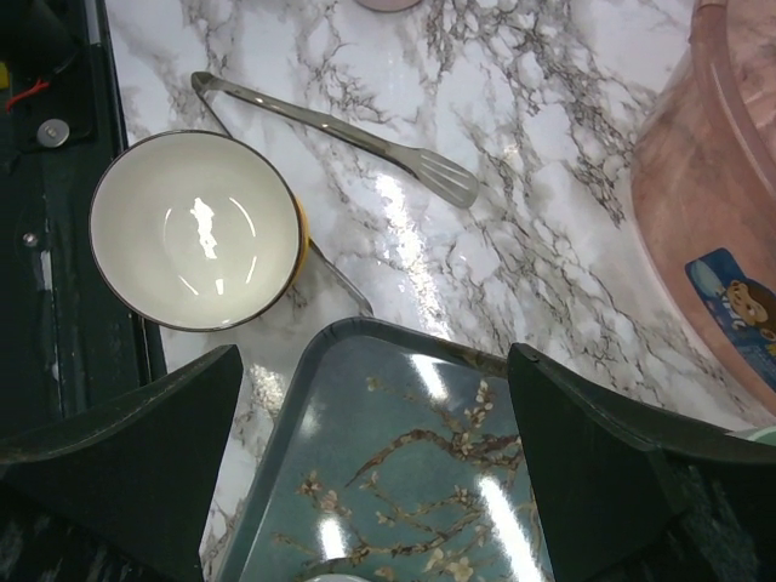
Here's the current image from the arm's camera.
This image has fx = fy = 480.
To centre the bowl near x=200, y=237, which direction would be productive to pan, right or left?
left
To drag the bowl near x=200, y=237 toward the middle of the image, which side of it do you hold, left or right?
right
